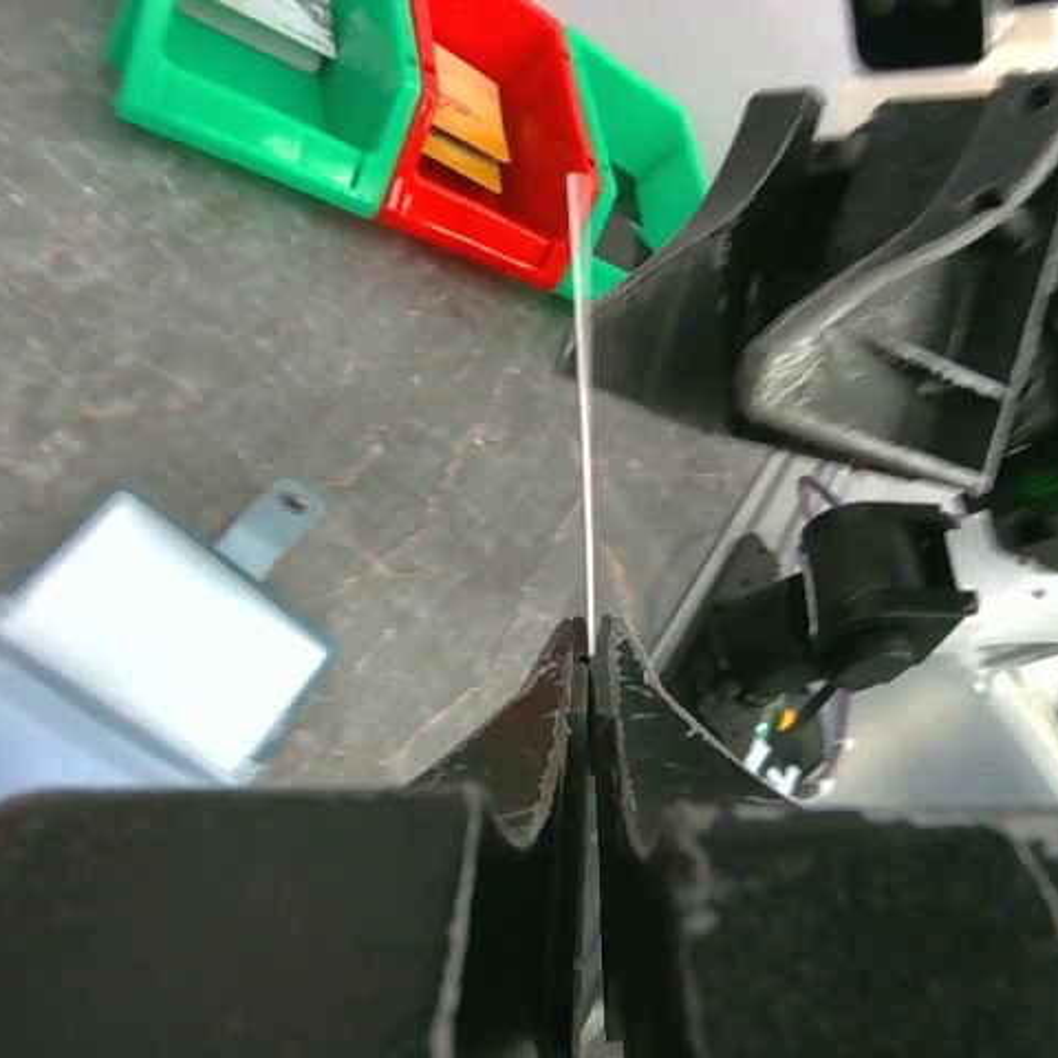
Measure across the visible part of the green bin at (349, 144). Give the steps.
True size: about 13.0 cm
Edge pixels: (117, 108), (415, 108)
Size in the image = 415 - 117 = 298 px
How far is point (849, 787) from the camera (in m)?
0.57
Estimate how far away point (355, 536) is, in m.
0.39
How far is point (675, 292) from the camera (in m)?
0.22
